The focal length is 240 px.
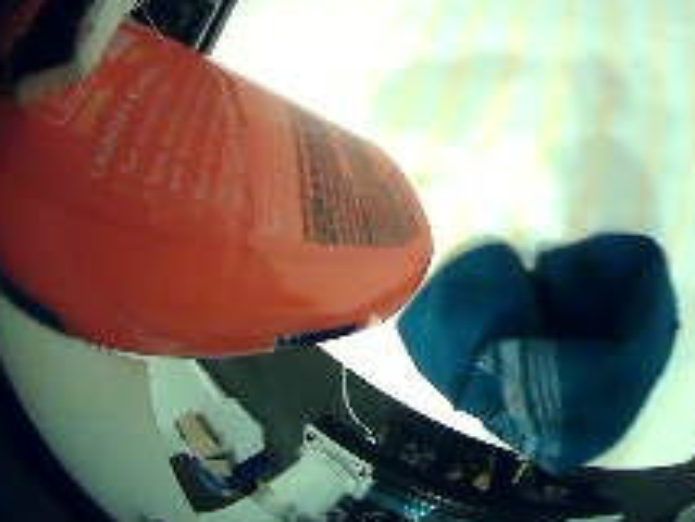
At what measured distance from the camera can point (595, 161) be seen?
6.47 inches

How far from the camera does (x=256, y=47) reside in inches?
21.56

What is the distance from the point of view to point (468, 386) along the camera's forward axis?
0.201m

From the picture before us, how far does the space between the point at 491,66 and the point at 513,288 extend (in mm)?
279

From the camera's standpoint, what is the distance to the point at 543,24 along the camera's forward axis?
0.149 meters

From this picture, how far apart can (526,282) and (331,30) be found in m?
0.569

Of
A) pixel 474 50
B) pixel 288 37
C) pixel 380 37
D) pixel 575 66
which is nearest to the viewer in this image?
pixel 575 66

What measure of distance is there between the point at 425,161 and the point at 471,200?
80 mm

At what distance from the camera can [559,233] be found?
0.675 ft

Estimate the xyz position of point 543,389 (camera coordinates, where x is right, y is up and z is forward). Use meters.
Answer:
(0.136, -0.112, 0.147)

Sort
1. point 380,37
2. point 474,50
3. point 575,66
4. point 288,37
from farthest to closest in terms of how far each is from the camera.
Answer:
point 288,37 → point 380,37 → point 474,50 → point 575,66

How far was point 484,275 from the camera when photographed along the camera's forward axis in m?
0.217

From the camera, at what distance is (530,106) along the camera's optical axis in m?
0.195

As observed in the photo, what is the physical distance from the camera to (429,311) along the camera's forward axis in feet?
0.839

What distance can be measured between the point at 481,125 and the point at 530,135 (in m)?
0.062

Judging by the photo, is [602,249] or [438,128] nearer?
[602,249]

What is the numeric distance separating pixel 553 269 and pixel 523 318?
0.234ft

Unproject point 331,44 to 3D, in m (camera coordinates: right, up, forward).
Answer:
(-0.059, 0.418, 0.372)

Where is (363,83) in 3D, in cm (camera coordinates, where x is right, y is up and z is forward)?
(1.4, 28.5, 33.4)

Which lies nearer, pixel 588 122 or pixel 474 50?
pixel 588 122

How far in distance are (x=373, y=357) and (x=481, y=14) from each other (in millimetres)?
548

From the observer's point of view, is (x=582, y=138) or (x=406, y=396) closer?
(x=582, y=138)

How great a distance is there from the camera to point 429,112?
0.897 feet
